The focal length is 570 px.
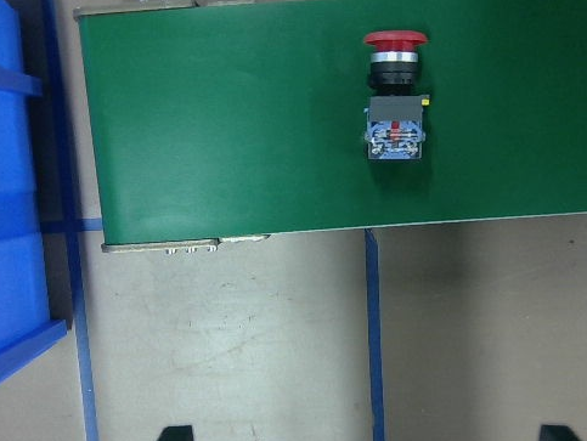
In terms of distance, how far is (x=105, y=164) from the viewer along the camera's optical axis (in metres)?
0.395

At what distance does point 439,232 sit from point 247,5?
22.3cm

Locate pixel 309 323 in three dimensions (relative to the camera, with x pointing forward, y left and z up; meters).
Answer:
(0.469, -0.013, -0.086)

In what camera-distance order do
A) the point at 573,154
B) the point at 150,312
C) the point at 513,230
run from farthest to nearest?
the point at 150,312 → the point at 513,230 → the point at 573,154

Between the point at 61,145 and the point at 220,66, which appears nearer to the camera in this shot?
the point at 220,66

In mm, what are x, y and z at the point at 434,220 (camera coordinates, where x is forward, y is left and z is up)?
(382, -96, 0)

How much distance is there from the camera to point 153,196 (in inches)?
15.53

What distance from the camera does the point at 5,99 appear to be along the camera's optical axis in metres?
0.425

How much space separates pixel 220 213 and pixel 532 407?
0.310 metres

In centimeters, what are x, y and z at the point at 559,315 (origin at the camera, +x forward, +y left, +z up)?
(45.3, -22.0, -7.8)

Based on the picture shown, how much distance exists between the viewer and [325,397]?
1.563 ft

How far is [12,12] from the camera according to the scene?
1.451 ft

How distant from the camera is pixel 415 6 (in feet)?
1.232

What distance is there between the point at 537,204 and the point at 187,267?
10.76 inches

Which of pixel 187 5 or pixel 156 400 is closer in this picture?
pixel 187 5

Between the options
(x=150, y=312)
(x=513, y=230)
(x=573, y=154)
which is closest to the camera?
(x=573, y=154)

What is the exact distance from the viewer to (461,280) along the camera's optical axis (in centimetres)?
45.5

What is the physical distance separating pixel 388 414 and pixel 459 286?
12.6 centimetres

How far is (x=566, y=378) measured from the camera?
0.460 metres

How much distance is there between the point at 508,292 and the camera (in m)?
0.454

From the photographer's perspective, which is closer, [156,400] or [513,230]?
[513,230]

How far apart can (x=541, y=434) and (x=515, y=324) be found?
348mm

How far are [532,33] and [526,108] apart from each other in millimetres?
50
